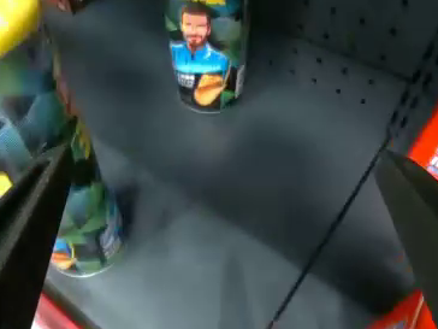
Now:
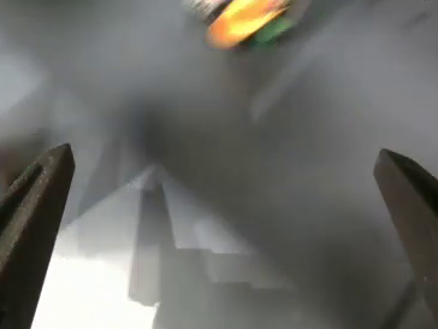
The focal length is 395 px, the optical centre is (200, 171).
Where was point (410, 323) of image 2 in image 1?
[337, 251]
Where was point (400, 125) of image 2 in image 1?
[322, 138]
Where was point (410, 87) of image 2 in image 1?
[327, 115]
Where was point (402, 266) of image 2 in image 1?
[329, 218]
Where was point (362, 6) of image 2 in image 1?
[291, 73]
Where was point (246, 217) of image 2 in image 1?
[225, 198]
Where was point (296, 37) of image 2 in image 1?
[251, 96]
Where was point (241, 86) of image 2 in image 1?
[218, 126]
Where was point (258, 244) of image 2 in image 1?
[233, 212]
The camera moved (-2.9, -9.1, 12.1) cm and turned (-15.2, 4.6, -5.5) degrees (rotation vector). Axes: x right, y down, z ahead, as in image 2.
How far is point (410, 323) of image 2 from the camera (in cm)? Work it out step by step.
Match in image 1: (337, 251)
Lens distortion: small
Without the rotation = (337, 251) rotated by (15.2, -4.6, 5.5) degrees = (297, 155)
Shift in y = 155 - 323 = -168 px
Pixels from centre = 155 - 171 = -16 px
Depth = (focal length * move down - pixels from centre * move ahead) / shift = (395 * (-9.1) - (-16) * 12.1) / (-168) = (-3594.5 - (-193.6)) / (-168) = -3400.9 / (-168) = 20.2 cm
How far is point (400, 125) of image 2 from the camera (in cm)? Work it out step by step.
Match in image 1: (322, 138)
Lens distortion: small
Without the rotation = (322, 138) rotated by (15.2, -4.6, 5.5) degrees = (301, 41)
Shift in x = 301 - 400 = -99 px
Pixels from centre = 301 - 200 = 101 px
Depth = (focal length * move right - pixels from centre * move ahead) / shift = (395 * (-2.9) - 101 * 12.1) / (-99) = (-1145.5 - 1222.1) / (-99) = -2367.6 / (-99) = 23.9 cm
